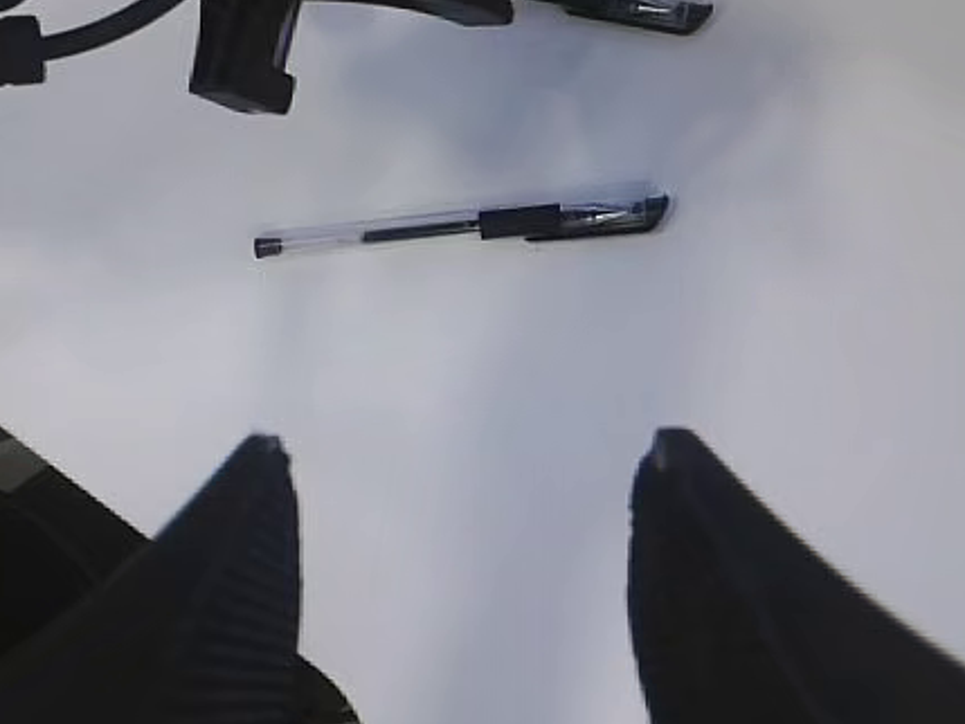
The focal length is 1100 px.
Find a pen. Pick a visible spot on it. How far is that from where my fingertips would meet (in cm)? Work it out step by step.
Where the fingertips would meet: at (457, 463), depth: about 12.1 cm
Pen: at (621, 216), depth: about 39.3 cm
Ahead = object depth - fingertip depth = 39.3 - 12.1 = 27.2 cm
Right of the fingertips: about 5.6 cm
Down from the fingertips: about -3.1 cm
Straight-line distance = sqrt(ahead^2 + right^2 + down^2) = sqrt(27.2^2 + 5.6^2 + (-3.1)^2) = 27.9 cm
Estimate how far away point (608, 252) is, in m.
0.398
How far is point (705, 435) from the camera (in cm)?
38.5
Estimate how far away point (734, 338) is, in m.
0.389
